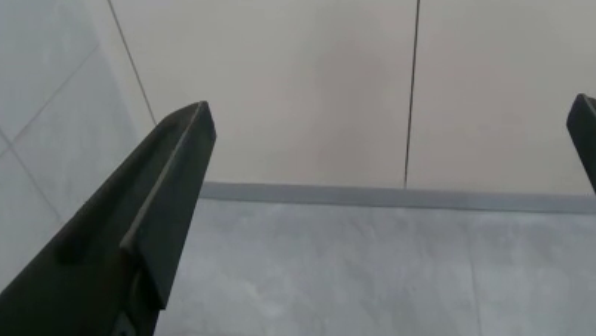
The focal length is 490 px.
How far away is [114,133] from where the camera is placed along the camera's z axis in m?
0.760

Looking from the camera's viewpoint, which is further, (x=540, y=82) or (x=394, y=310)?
(x=394, y=310)

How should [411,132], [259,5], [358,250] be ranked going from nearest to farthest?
1. [259,5]
2. [411,132]
3. [358,250]

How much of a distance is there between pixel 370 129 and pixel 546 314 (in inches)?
17.80

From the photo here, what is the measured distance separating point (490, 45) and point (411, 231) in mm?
433

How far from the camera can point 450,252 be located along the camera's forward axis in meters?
0.900

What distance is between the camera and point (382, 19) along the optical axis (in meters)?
0.623

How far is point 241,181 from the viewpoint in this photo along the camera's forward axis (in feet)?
2.953

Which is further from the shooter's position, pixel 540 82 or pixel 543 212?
pixel 543 212

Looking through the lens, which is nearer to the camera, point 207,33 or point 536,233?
point 207,33

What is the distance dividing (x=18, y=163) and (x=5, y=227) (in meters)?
0.069

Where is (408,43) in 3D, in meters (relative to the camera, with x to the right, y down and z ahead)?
(0.155, -0.173, 0.643)

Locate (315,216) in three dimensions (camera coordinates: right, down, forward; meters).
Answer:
(0.041, 0.098, 0.987)

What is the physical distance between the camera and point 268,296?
2.932 feet

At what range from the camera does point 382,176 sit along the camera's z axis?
853mm

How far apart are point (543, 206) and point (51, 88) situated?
868mm

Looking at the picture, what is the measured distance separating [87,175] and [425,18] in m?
0.507

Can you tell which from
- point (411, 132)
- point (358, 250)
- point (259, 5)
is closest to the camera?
point (259, 5)

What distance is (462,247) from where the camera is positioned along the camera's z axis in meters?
0.903

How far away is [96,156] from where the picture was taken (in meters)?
0.715

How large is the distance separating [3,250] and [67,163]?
137 mm

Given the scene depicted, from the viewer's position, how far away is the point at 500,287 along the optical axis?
845 millimetres

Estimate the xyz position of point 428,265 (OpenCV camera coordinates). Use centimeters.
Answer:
(24.7, 18.3, 89.0)
